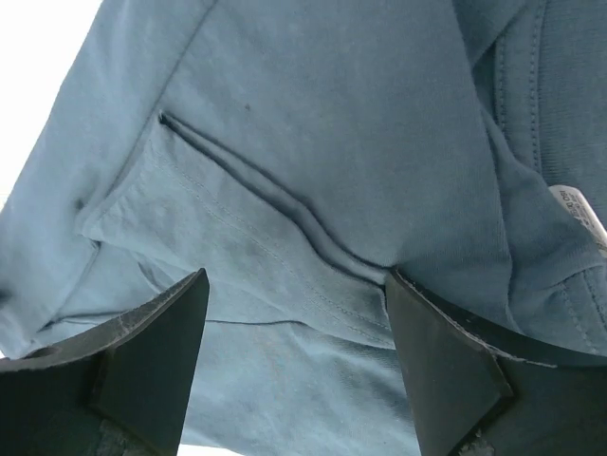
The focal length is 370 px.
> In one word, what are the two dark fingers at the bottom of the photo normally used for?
Gripping
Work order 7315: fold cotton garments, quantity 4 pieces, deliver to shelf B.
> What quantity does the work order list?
4 pieces
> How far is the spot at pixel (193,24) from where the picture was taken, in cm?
Approx. 15.1 centimeters
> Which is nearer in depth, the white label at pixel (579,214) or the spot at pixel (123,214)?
The white label at pixel (579,214)
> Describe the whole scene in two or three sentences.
A crumpled piece of blue-grey fabric with stitched seams and folds fills most of the view, lying on a white surface. Two dark gripper fingers reach in from the bottom edge, and a small pale tag or strip shows at the right side.
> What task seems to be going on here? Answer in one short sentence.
A gripper seems to be handling a piece of cloth.
